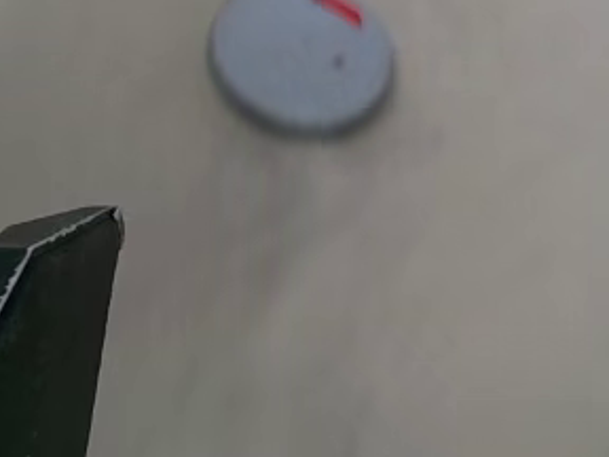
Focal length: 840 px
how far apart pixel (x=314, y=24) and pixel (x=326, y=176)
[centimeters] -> roughly 4.4 cm
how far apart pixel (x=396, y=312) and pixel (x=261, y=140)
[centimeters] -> roughly 5.2 cm
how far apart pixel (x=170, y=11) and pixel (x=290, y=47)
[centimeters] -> roughly 3.2 cm
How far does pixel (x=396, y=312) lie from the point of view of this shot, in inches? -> roughly 7.3 in
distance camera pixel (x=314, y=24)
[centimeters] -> roughly 21.5 cm
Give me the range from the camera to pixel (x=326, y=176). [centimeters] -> roughly 19.8 cm
